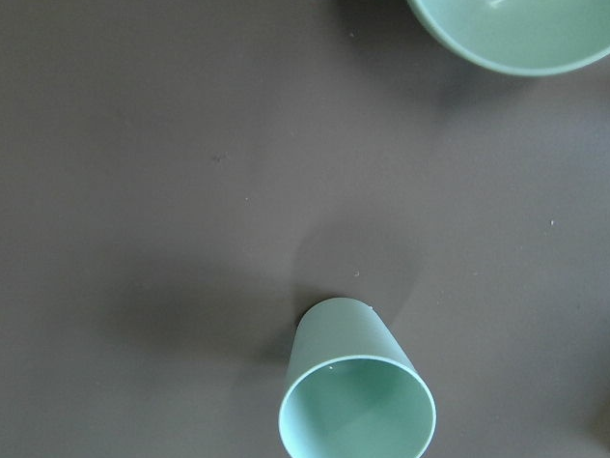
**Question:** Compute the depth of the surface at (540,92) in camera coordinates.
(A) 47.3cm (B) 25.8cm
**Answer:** B

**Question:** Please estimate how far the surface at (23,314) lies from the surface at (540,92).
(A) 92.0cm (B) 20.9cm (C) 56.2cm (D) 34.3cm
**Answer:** D

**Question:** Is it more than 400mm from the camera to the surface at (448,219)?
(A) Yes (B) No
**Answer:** B

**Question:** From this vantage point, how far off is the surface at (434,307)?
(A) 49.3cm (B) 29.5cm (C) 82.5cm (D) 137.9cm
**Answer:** B

